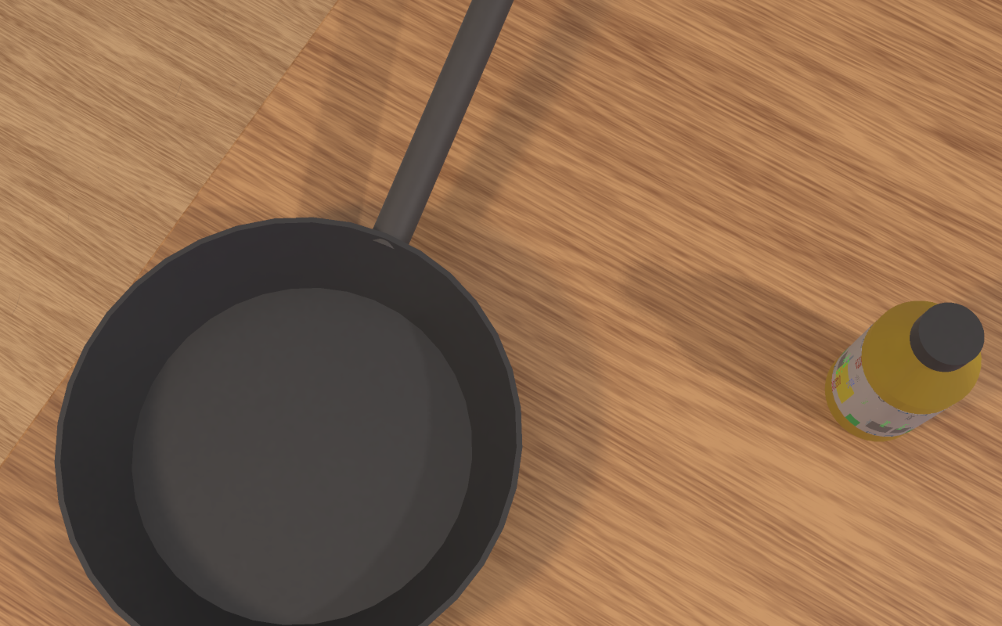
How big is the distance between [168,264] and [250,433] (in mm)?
102

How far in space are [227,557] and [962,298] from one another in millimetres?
433

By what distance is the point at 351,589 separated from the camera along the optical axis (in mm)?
627

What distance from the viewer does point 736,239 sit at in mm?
687

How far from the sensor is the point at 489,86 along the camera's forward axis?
71.7cm

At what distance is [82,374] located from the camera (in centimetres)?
62.3

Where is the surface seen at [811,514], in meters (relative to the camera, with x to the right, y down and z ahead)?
(0.167, 0.109, 0.641)

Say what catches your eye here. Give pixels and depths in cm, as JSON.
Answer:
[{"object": "bottle", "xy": [906, 369], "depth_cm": 56.4}]

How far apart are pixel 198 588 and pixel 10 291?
0.820m

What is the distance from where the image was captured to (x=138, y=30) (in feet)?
4.675

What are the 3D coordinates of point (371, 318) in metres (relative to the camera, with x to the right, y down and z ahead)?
(-0.073, 0.003, 0.671)

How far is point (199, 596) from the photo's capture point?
626 millimetres

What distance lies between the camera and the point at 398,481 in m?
0.644

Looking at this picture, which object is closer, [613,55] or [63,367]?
[613,55]

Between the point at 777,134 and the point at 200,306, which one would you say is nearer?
the point at 200,306

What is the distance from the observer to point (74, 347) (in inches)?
51.59

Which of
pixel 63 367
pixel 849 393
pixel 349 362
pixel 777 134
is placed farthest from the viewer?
pixel 63 367

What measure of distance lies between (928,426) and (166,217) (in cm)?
94.9
